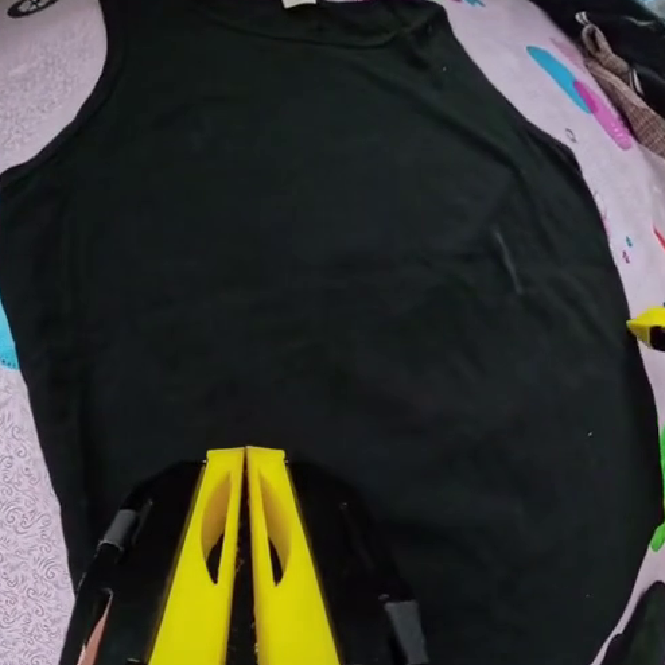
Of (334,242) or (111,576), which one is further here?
(334,242)

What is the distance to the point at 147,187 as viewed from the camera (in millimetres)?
201

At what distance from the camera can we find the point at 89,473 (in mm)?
150

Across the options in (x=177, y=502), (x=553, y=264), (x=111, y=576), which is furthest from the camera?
(x=553, y=264)

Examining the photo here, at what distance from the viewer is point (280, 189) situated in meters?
0.227

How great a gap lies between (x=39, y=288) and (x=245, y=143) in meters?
0.150

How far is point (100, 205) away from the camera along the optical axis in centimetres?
19.0

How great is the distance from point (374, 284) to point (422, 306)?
0.106 ft

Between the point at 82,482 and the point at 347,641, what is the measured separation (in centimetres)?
15.7

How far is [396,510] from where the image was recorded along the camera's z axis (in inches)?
7.87

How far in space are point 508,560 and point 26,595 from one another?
0.309 meters

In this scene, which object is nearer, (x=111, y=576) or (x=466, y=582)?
(x=111, y=576)

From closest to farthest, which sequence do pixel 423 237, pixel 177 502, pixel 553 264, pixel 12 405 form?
pixel 177 502, pixel 12 405, pixel 423 237, pixel 553 264

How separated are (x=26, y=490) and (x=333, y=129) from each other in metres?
0.292

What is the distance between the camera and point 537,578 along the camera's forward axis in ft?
0.757

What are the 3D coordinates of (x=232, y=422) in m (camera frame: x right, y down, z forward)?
(-0.050, 0.044, 0.182)

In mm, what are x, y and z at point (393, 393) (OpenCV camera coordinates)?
(35, 33, 216)

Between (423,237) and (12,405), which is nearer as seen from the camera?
(12,405)

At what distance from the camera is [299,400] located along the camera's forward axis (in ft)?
0.644

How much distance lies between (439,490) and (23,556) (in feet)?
0.796

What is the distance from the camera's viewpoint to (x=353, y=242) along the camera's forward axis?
232mm

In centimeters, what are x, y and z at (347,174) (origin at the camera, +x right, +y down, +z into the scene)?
(1.3, -10.2, 24.7)

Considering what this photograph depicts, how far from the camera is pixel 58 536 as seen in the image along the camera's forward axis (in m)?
0.138
